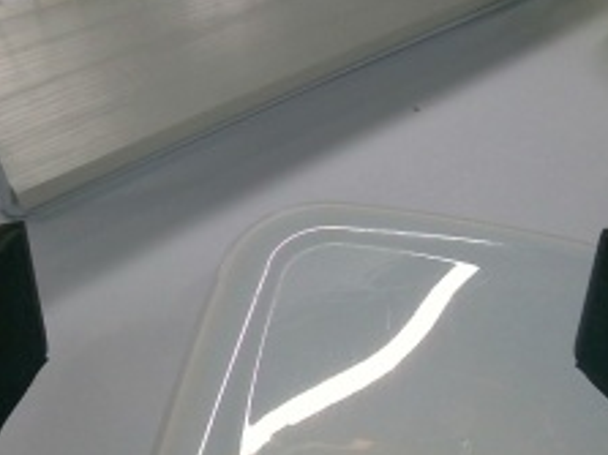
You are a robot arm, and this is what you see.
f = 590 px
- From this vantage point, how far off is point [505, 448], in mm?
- I'd say 182 mm.
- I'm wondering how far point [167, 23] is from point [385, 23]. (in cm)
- About 11.8 cm apart.
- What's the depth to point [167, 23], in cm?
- It's about 31.9 cm away.
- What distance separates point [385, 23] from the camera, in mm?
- Around 333 mm.
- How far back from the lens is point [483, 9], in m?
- About 0.376 m from the camera.
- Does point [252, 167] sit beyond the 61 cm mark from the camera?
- no
